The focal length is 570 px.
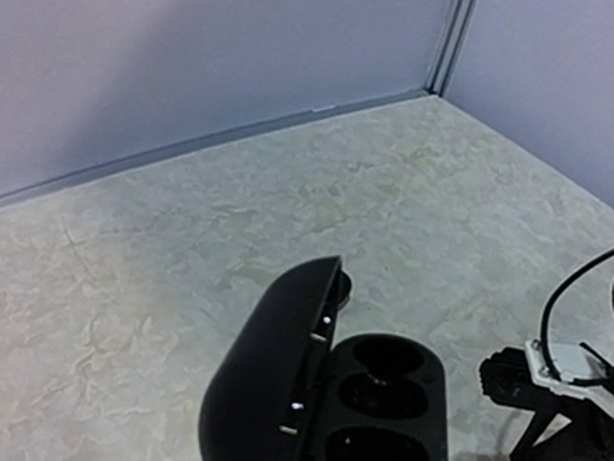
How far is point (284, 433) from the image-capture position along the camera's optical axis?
0.257ft

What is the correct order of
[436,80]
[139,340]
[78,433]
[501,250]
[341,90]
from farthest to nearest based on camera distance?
[436,80] → [341,90] → [501,250] → [139,340] → [78,433]

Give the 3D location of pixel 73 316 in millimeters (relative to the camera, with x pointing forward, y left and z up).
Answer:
(448, 194, -70)

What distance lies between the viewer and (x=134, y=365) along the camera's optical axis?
425 mm

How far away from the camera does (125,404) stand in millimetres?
395

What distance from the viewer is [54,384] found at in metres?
0.39

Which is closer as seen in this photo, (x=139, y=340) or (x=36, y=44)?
(x=139, y=340)

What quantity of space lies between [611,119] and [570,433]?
2.078ft

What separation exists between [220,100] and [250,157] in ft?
0.31

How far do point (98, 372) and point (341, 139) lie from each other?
47.1 cm

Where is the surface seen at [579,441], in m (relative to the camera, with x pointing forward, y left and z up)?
(0.332, -0.178, -0.140)

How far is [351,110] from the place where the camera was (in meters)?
0.85

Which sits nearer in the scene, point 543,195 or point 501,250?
point 501,250

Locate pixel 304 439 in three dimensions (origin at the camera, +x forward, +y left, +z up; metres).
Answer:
(0.084, 0.001, -0.032)

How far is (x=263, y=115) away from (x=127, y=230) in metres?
0.31

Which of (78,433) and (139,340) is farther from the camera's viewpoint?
(139,340)

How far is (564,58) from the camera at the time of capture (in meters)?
0.83

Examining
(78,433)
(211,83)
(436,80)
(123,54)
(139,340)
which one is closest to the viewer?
(78,433)

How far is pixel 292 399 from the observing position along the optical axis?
0.272 feet

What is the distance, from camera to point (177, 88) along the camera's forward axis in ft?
2.15

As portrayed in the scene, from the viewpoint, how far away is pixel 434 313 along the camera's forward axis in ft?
1.75

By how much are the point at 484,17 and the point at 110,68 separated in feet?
2.14

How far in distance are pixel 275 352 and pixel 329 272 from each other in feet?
0.08
